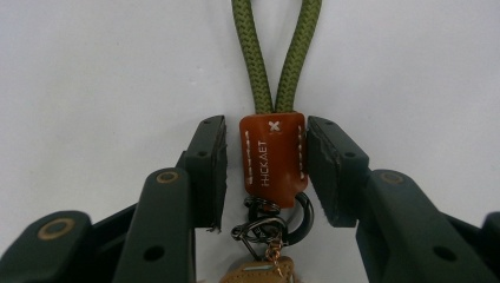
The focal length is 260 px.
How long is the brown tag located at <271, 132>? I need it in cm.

3.6 cm.

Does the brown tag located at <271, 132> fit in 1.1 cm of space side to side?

No.

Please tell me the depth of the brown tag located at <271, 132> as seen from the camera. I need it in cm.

9.8 cm.

